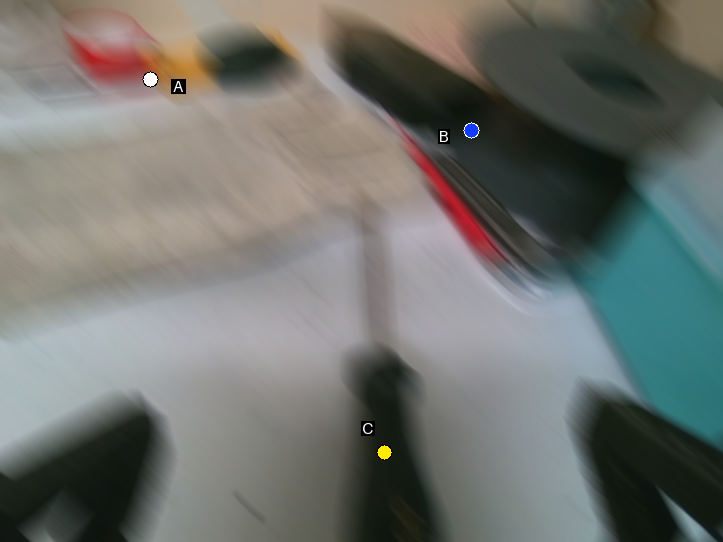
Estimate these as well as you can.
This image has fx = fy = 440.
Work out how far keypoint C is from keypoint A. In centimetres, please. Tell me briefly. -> Looks like 31.3 centimetres.
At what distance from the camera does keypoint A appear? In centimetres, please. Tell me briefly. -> It's roughly 32.2 centimetres from the lens.
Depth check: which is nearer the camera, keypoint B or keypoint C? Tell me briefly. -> The nearer one is keypoint C.
